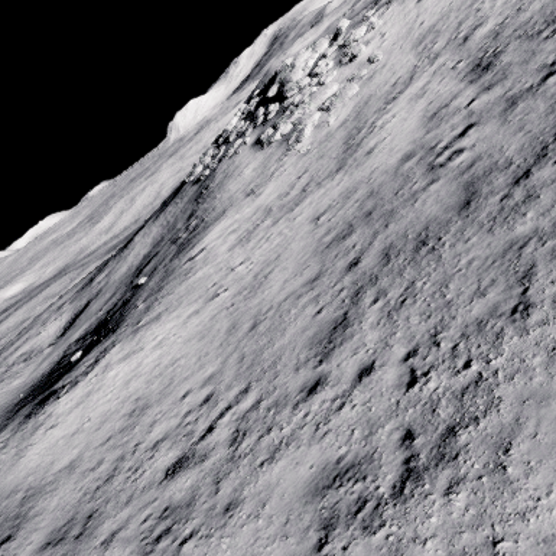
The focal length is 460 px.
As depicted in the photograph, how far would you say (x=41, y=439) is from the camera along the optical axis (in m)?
15.3

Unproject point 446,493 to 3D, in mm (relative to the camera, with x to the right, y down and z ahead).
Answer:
(2409, 3143, 6744)

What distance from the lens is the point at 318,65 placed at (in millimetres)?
27294

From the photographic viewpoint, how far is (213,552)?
25.9ft

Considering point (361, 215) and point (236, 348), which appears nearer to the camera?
point (236, 348)

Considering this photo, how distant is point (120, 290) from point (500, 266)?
22337 mm

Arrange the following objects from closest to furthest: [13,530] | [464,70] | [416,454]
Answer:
1. [416,454]
2. [13,530]
3. [464,70]

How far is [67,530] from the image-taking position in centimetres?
1059

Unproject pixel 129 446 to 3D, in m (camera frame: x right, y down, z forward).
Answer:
(-4.26, 4.83, 12.24)

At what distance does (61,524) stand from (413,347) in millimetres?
9945

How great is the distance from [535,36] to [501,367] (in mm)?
12904

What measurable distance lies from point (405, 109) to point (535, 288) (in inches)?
453

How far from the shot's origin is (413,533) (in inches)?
255

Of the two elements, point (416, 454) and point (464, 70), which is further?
point (464, 70)

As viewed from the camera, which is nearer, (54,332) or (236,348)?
(236,348)

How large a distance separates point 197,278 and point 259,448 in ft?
35.4

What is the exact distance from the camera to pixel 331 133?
2205 cm

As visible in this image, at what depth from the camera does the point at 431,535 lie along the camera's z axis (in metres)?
6.35

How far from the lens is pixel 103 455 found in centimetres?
1258

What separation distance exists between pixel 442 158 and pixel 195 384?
965cm

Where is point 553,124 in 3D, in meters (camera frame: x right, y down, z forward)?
(6.41, -3.50, 12.63)

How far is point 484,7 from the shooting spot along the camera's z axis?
808 inches

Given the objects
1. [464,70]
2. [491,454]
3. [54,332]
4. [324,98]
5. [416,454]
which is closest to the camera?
[491,454]
